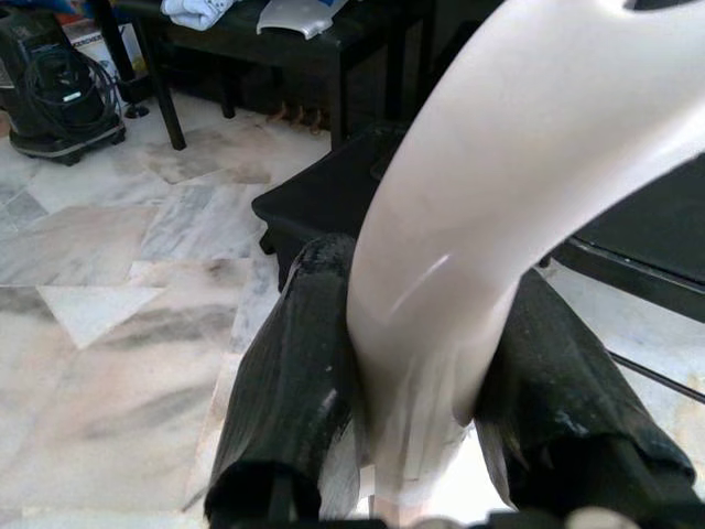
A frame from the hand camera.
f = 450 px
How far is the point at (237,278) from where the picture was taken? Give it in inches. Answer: 41.9 in
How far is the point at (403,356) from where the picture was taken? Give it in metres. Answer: 0.060 m
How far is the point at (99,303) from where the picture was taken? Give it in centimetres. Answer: 101.2 cm
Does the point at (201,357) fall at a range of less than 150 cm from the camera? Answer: yes
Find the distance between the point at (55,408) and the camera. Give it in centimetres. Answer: 84.3 cm
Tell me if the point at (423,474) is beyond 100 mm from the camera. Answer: no
